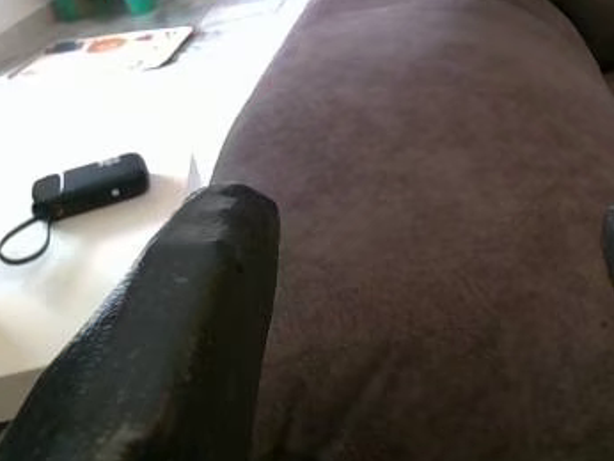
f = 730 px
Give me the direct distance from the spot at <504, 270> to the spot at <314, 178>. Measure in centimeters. 9.7
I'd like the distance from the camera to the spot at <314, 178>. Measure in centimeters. 32.0
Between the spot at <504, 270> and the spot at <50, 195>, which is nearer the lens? spot at <504, 270>
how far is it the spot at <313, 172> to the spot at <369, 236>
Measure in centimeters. 5.6
